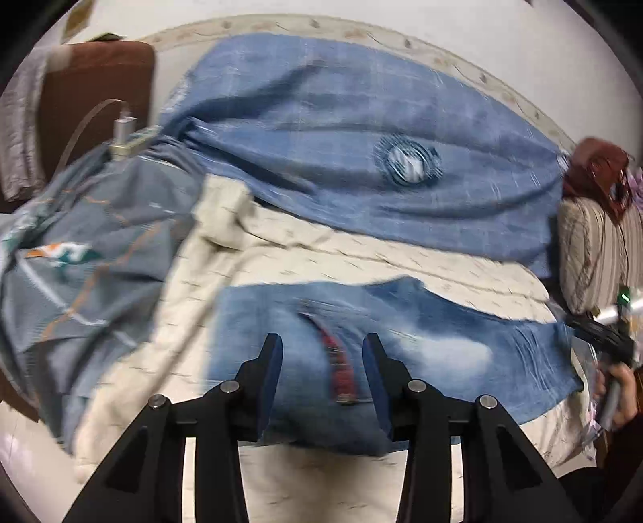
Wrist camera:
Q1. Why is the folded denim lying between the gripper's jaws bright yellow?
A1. It isn't yellow; the denim is blue.

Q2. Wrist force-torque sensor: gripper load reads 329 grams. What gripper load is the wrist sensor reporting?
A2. 329 grams.

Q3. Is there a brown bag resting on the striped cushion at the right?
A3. Yes, a brown one.

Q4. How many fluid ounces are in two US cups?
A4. Two US cups equal 16 US fluid ounces.

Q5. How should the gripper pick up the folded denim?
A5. Pinch a thick fold gently and lift slowly.

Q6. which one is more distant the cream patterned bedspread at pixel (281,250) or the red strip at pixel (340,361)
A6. The cream patterned bedspread sits farther back.

